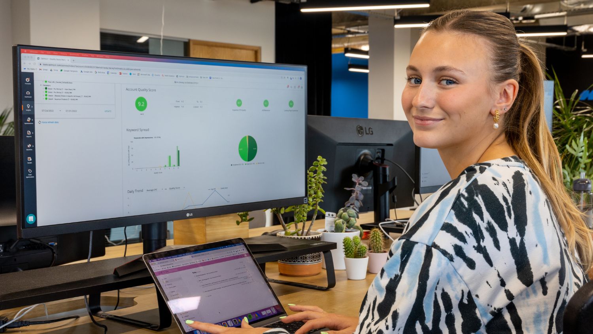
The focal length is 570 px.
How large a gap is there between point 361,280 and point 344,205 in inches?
20.4

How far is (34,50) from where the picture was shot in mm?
1059

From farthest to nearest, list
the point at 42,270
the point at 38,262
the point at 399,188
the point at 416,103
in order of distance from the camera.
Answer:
the point at 399,188 → the point at 38,262 → the point at 42,270 → the point at 416,103

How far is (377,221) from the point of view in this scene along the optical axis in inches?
89.7

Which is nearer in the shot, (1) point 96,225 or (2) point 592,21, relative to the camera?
(1) point 96,225

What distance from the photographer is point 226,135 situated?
135cm

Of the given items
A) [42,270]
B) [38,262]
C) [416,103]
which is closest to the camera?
[416,103]

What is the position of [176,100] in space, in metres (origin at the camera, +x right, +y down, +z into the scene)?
(-0.26, -0.15, 1.25)

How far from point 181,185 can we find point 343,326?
1.53ft

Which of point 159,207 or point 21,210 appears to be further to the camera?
point 159,207

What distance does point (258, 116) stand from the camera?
4.66 ft

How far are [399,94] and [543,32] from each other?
2.07m

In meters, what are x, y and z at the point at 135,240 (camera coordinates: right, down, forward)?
(-1.45, 0.67, 5.14)

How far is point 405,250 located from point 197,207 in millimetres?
617

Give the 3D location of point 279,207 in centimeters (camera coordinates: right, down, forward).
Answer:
(-5, 11, 154)

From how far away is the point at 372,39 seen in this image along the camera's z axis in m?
8.52

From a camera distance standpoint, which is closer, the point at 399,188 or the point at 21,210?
the point at 21,210

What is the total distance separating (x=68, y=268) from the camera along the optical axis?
1227mm

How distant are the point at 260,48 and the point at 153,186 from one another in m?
6.35

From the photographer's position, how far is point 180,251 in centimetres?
116

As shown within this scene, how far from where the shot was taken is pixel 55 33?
17.4ft

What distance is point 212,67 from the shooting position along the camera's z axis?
1.32 meters

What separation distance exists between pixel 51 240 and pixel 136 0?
17.1 ft
